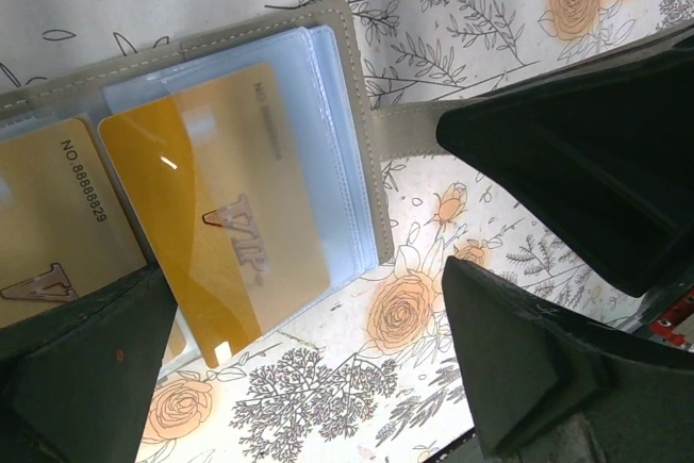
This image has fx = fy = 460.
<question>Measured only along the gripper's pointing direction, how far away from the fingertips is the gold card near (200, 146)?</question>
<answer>approximately 0.7 inches</answer>
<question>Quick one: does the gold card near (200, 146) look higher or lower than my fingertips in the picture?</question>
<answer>higher</answer>
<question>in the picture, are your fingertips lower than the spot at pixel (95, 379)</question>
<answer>no</answer>
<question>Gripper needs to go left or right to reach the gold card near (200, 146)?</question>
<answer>left</answer>
